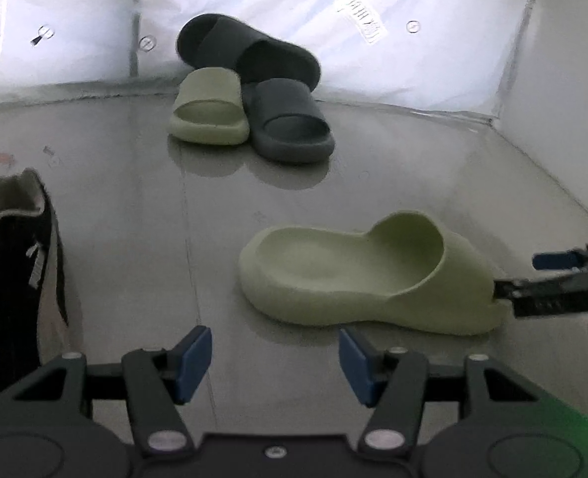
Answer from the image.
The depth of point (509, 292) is 269 mm.
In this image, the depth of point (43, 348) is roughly 181 mm.
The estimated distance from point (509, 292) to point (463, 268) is 49 mm.
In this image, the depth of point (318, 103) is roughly 701 mm.
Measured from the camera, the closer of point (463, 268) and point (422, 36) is point (463, 268).
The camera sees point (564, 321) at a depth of 351 mm.
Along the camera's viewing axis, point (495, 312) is 294 mm out.
